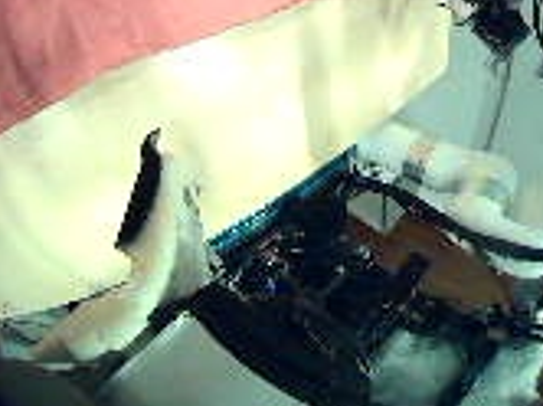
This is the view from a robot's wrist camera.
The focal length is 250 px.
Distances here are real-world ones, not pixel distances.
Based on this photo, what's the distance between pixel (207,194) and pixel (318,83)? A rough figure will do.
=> 0.20 m
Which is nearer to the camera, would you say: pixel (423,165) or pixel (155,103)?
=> That would be pixel (155,103).
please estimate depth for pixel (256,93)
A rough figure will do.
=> The camera is 0.26 m from pixel (256,93).
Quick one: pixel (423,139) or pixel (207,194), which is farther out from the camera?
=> Pixel (423,139).
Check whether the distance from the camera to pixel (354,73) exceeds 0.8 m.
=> Nope
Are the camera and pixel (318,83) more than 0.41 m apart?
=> Nope
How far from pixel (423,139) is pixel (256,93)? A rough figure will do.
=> Around 0.34 m, point to point.
